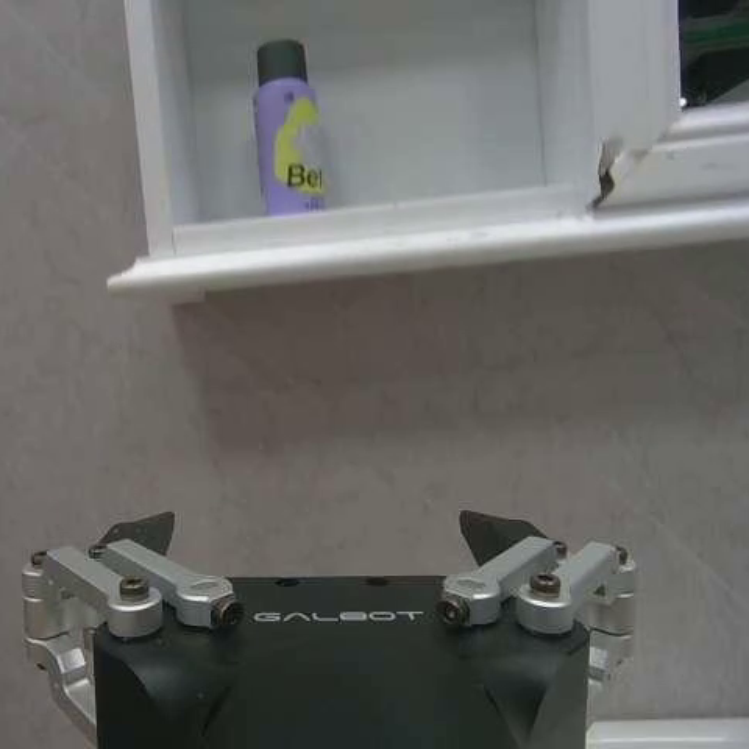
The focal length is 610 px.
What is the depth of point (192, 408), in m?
0.505
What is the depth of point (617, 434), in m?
0.470
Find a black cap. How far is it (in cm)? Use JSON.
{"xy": [278, 58], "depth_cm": 40.8}
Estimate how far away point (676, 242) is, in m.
0.357
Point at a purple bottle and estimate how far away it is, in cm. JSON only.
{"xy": [289, 131], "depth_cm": 40.6}
